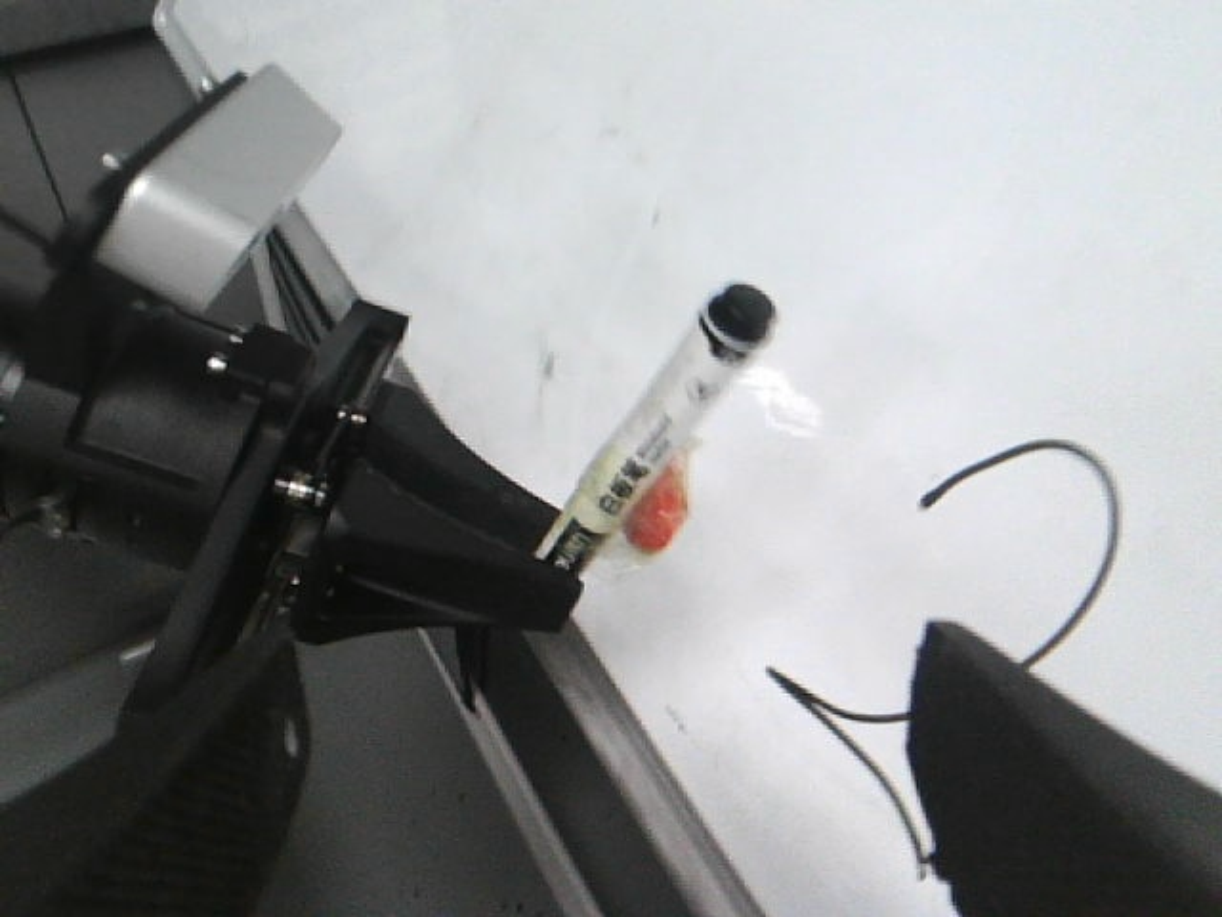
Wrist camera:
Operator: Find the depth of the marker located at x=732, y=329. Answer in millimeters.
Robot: It's 195mm away.
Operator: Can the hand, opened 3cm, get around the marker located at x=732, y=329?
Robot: Yes.
